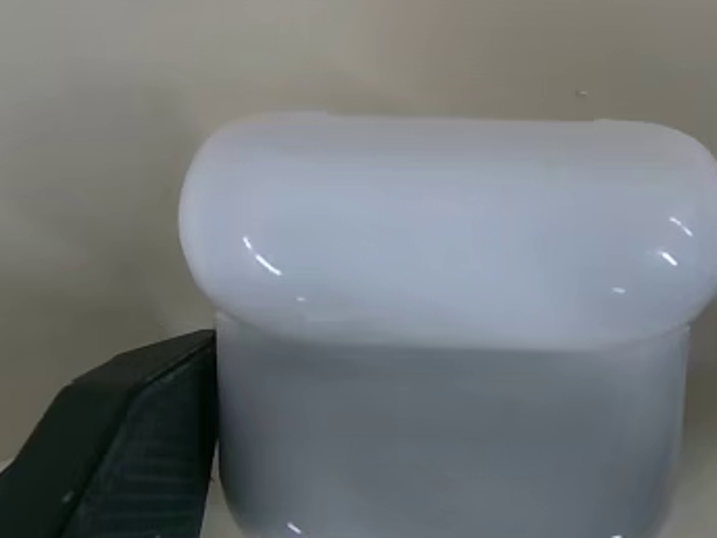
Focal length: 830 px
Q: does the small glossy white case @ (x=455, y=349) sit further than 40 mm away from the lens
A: yes
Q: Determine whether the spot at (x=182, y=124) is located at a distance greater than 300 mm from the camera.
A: no
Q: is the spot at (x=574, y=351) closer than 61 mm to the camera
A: no
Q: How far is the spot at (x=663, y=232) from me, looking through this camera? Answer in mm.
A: 68
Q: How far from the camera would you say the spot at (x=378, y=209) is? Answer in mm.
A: 72
